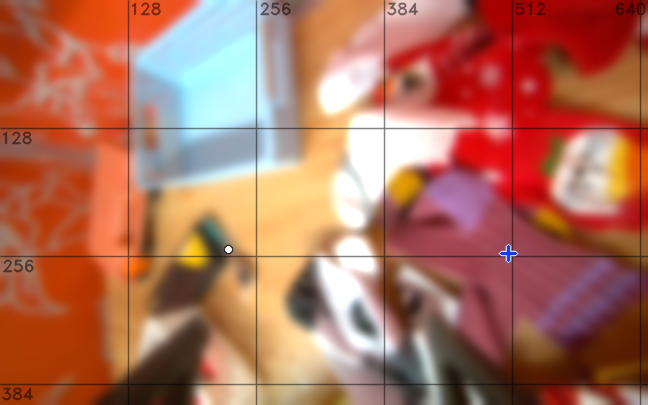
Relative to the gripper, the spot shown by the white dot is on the left.
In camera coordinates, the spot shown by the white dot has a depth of 38.3 cm.
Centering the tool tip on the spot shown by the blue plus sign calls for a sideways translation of 15.2 cm right.
